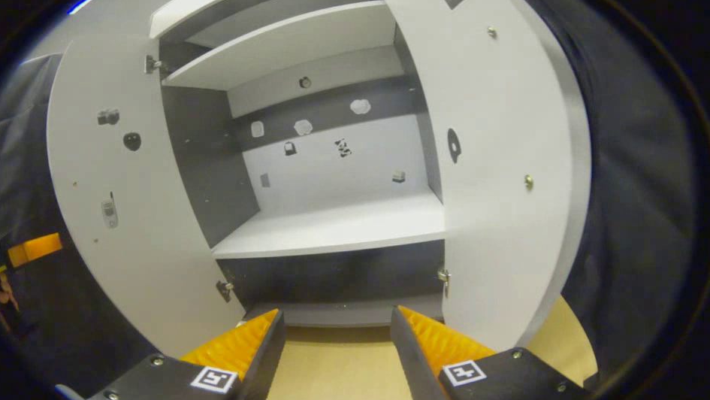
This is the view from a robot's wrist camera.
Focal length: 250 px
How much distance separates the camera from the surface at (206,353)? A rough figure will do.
The depth is 7 cm.
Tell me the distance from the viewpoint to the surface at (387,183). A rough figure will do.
38 cm or so.
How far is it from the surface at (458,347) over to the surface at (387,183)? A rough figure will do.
Approximately 31 cm.
